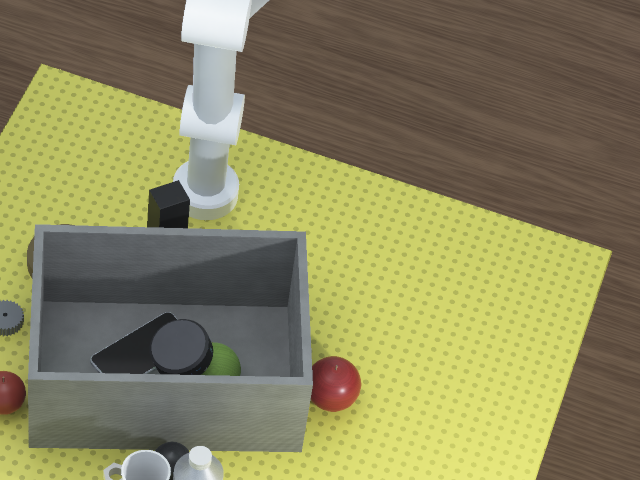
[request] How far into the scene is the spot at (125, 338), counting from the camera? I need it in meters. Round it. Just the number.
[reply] 3.3
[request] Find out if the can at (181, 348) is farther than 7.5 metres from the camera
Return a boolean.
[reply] False
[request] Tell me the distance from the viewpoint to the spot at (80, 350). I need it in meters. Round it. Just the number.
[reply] 3.3
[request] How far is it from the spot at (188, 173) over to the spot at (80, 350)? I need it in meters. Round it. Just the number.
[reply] 0.3
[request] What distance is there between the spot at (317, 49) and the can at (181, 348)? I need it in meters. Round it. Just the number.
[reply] 1.8
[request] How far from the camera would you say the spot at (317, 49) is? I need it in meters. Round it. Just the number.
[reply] 4.8
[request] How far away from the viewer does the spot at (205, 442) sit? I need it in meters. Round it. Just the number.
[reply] 3.2
